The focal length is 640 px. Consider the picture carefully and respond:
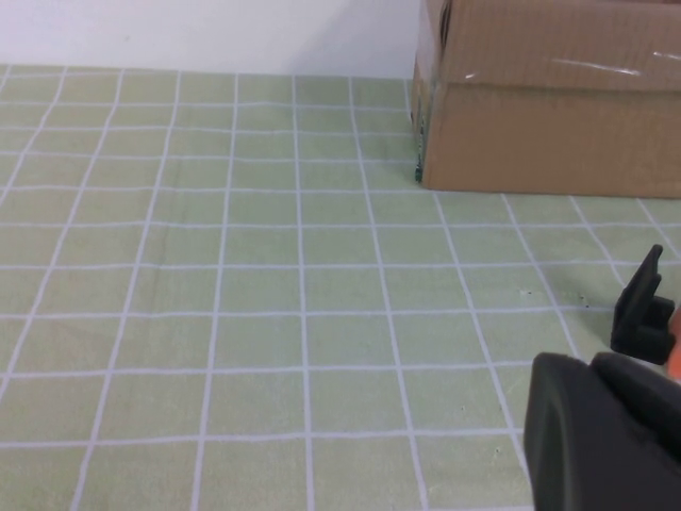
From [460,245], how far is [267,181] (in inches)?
5.62

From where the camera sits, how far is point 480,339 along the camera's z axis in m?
0.358

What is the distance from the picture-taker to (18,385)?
1.050 feet

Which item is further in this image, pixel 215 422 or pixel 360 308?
pixel 360 308

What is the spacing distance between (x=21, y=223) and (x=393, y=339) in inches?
9.68

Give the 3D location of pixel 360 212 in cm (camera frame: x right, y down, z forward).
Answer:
(1.6, -3.9, 43.7)

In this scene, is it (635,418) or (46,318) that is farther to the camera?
(46,318)

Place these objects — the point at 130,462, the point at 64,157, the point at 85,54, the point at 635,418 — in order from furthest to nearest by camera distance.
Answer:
the point at 85,54
the point at 64,157
the point at 130,462
the point at 635,418

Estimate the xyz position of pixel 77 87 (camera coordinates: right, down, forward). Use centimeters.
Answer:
(-21.5, -15.1, 54.0)

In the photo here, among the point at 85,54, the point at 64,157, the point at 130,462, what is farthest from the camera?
the point at 85,54

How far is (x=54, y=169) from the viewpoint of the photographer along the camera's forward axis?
454 mm

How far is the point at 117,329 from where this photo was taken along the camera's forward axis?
34.9 cm

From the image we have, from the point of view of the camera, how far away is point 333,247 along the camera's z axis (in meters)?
0.409

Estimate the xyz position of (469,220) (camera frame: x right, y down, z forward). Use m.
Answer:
(0.090, -0.033, 0.435)

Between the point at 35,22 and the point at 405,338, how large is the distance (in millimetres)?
419

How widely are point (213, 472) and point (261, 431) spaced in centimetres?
2.9

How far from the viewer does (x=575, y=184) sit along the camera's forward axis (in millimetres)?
448

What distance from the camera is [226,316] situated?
1.183 ft

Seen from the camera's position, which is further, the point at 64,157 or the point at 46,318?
the point at 64,157

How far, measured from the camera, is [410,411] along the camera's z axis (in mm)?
321

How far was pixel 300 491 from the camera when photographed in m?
0.288

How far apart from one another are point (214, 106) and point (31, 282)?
0.223 metres

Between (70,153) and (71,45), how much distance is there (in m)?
0.140
